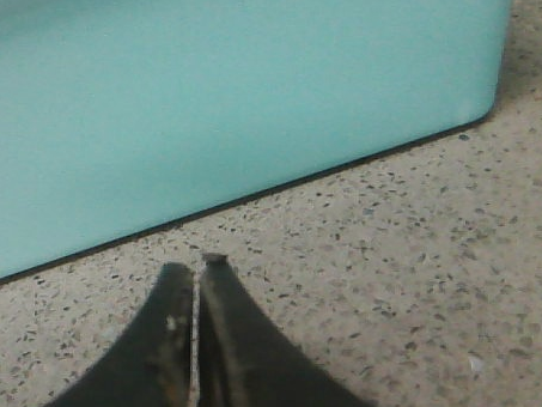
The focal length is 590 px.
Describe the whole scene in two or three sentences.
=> A smooth, light turquoise object with a rounded corner rests on a speckled, stone-like surface and extends out of view. Dark, blurry gripper fingers reach in from the bottom of the photo.
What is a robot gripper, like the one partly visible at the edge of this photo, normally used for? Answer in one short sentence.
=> It is used for grasping and holding objects.
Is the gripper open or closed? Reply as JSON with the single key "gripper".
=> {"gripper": "closed"}
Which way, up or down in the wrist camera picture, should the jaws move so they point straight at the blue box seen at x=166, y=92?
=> Up, in the camera frame.
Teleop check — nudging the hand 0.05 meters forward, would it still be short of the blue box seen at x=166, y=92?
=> yes
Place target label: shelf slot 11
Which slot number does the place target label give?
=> Slot 11
